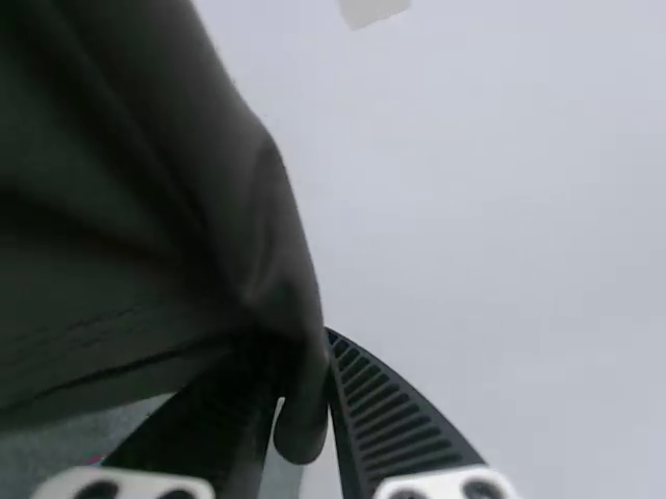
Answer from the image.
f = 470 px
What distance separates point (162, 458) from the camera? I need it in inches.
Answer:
3 inches
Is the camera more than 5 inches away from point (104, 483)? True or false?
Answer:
false
